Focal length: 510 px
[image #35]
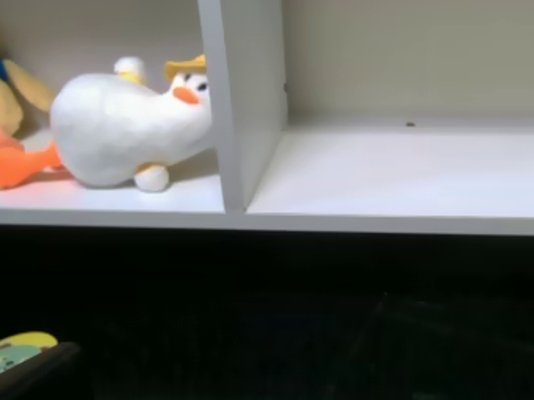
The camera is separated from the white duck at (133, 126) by 34.8 centimeters.
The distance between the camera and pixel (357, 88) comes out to 46.5 centimeters.
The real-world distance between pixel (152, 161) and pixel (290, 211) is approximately 10.7 centimeters.
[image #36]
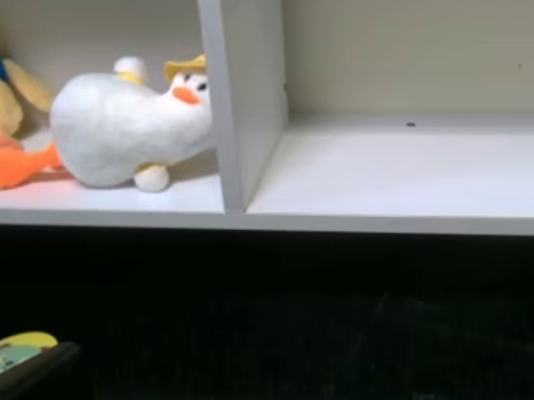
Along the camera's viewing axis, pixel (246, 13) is 32.3 centimeters out.
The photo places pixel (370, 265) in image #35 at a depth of 41.3 centimeters.
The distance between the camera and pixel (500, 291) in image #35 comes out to 36.3 centimeters.
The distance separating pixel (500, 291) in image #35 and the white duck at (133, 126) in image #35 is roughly 28.5 centimeters.
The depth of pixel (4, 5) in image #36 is 47.7 centimeters.
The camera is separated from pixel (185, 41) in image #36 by 45.9 centimeters.
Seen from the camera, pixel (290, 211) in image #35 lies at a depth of 31.6 centimeters.
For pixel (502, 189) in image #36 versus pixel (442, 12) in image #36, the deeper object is pixel (442, 12) in image #36.
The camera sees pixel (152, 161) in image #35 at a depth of 36.0 centimeters.
